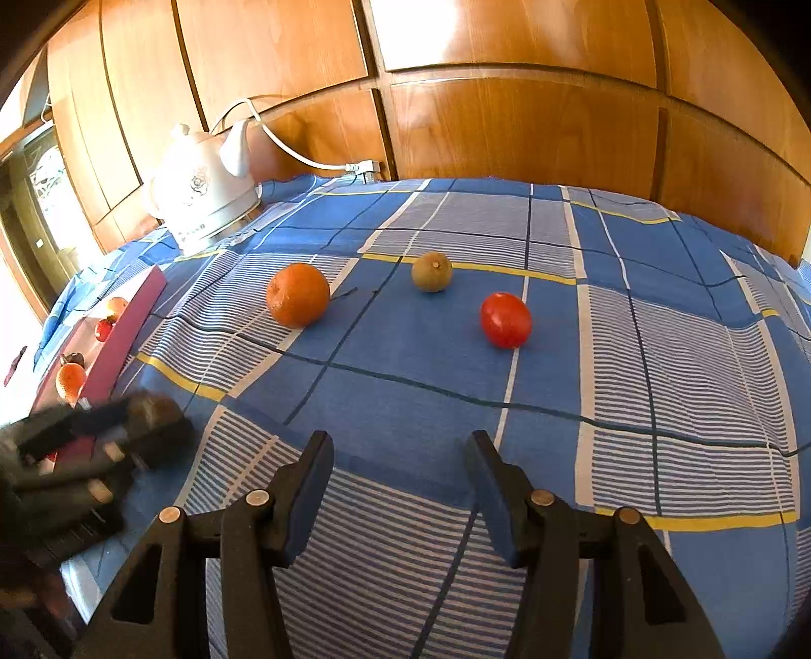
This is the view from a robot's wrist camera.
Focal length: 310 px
The span of the tan-green fruit at (432, 272) from edge to edge is 0.026 m.
The nearer to the camera, of the tan-green fruit at (432, 272) and the tomato at (506, 319), is the tomato.
